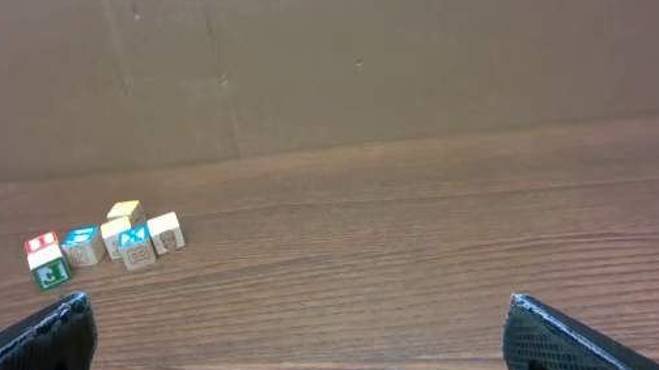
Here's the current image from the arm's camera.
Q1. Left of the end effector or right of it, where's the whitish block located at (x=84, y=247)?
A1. That's left.

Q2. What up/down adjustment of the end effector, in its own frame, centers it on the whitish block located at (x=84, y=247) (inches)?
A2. Move the gripper 7.6 inches down.

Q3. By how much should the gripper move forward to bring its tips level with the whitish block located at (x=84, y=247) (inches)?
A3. Around 11.4 inches to go.

